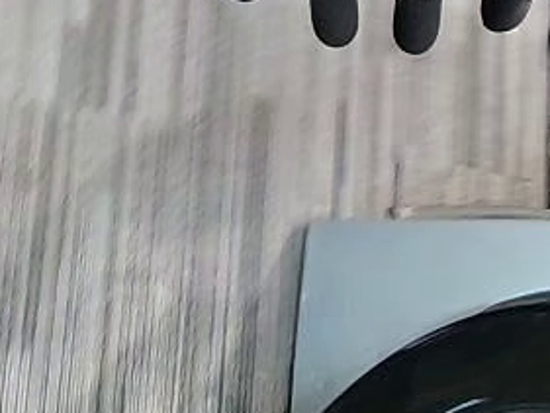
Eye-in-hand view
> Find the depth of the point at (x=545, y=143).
0.974m
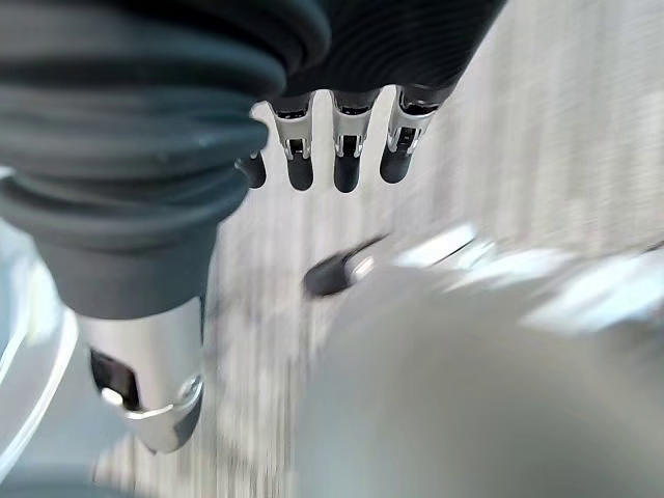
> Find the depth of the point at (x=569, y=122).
0.506m
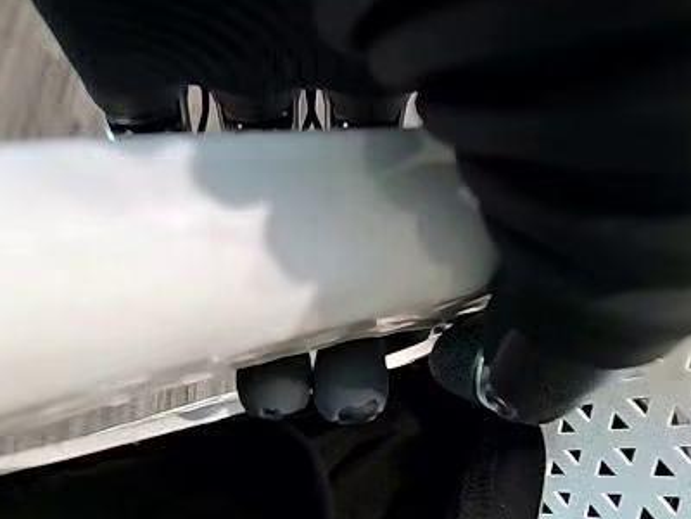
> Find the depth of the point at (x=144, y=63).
0.075m
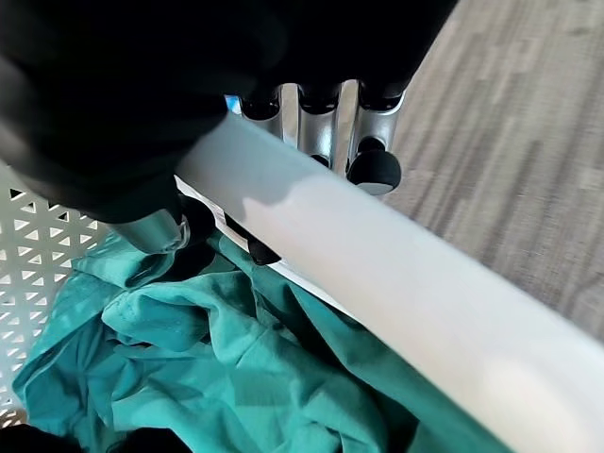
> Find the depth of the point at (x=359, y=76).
0.077m
